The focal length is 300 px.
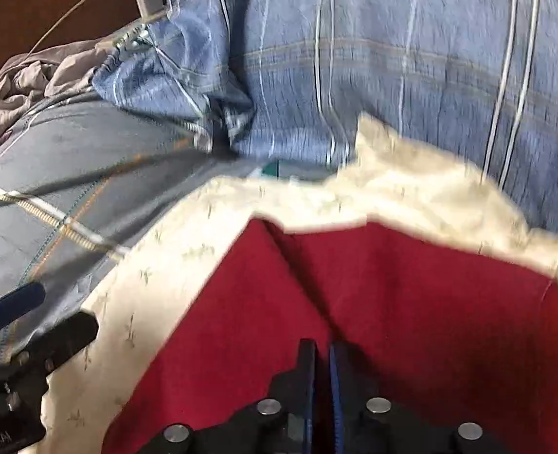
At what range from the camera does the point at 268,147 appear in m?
0.307

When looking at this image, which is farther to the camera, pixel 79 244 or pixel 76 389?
pixel 79 244

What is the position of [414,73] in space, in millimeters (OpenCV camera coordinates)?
(87, -108, 170)

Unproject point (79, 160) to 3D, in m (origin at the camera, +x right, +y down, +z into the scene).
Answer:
(-0.207, -0.075, 0.254)

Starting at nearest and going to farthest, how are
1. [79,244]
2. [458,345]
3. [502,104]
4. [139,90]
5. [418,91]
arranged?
1. [458,345]
2. [502,104]
3. [418,91]
4. [79,244]
5. [139,90]

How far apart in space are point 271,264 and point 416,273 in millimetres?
70

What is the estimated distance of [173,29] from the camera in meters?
0.292

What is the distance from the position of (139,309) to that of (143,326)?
1.6 cm

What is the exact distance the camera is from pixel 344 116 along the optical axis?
227mm

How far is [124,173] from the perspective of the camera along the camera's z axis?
0.271 metres

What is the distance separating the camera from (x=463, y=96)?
6.04 inches

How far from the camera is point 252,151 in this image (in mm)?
318

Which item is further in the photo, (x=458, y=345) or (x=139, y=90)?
(x=139, y=90)

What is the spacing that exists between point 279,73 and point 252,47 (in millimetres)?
50

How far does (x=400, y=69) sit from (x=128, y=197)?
0.260m

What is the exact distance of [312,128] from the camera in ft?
0.863

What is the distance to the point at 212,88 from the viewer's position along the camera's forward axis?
276 mm

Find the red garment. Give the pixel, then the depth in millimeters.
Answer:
(434, 326), 106 millimeters
